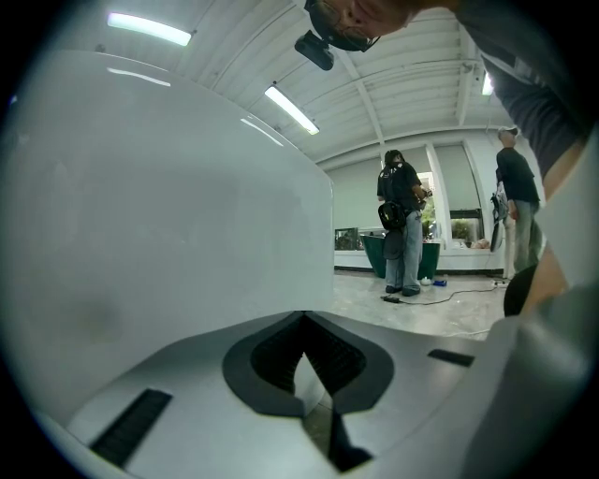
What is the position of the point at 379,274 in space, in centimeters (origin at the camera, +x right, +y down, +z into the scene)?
(126.0, 54.8, 209.6)

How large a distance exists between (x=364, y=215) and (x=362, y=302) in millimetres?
2403

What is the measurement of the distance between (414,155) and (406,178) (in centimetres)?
218.6

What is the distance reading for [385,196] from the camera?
1.349m

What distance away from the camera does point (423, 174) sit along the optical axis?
2194 mm

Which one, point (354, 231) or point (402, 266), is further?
point (354, 231)

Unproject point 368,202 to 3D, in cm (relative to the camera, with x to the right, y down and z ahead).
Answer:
(149.5, -86.8, 295.3)

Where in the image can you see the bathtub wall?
(141, 233)

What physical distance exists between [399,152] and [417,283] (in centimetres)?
143.9

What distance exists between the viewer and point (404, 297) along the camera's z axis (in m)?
1.081

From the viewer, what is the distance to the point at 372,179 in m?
2.884

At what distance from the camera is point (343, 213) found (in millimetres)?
3273

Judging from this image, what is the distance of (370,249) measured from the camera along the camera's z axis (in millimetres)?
2123

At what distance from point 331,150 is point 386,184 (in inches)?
95.32

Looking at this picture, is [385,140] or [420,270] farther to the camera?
[385,140]

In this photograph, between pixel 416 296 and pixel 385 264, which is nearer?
pixel 416 296

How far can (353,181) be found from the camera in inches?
123.97

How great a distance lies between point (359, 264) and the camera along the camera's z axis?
2772mm
